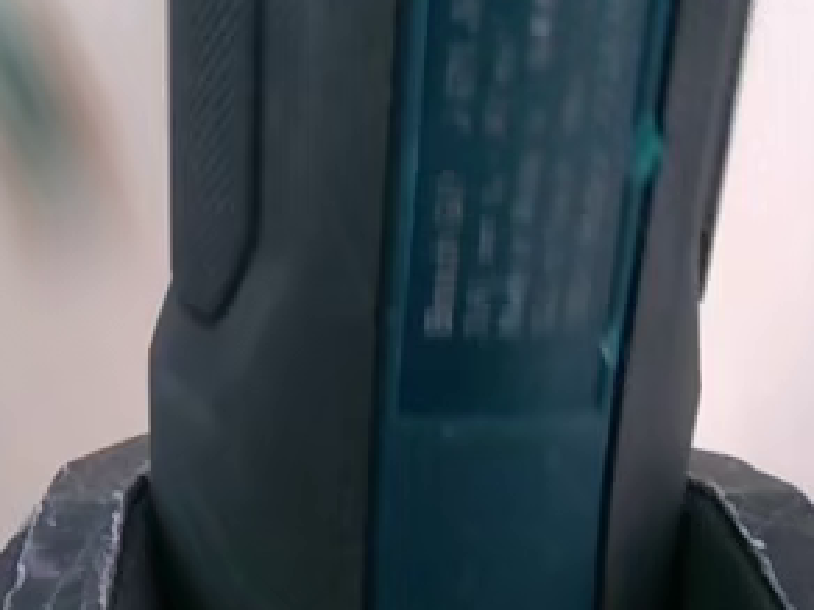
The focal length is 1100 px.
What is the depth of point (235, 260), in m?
0.063
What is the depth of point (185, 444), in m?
0.069
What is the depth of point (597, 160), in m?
0.059
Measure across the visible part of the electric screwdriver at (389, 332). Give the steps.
Real size ≈ 3.3 cm
Edges: (160, 328), (696, 339)
Apparent size = sqrt((696 - 160)^2 + (339 - 328)^2) = 536 px
